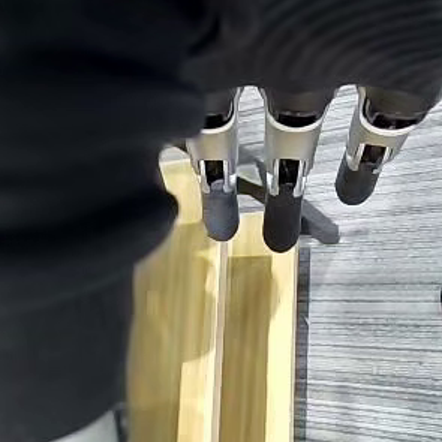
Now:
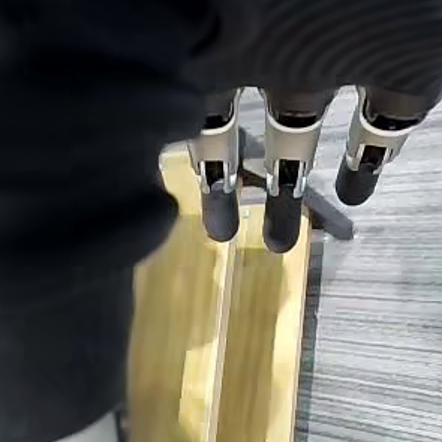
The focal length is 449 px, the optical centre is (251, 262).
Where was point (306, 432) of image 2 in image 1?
[304, 440]
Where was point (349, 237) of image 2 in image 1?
[335, 241]
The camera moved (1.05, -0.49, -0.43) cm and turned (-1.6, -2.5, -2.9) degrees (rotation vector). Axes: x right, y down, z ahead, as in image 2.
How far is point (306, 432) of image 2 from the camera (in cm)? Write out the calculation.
Match in image 1: (304, 440)
Lens distortion: small
Corrected for the turn = (304, 440) rotated by (1.6, 2.5, 2.9) degrees = (315, 430)
Shift in x = 315 - 306 = 9 px, too small to triangulate
Depth by eye ≈ 59.3 cm
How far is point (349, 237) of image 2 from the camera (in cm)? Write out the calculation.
Match in image 1: (335, 241)
Lens distortion: small
Corrected for the turn = (335, 241) rotated by (1.6, 2.5, 2.9) degrees = (357, 233)
Shift in x = 357 - 349 = 8 px, too small to triangulate
Depth by eye ≈ 60.3 cm
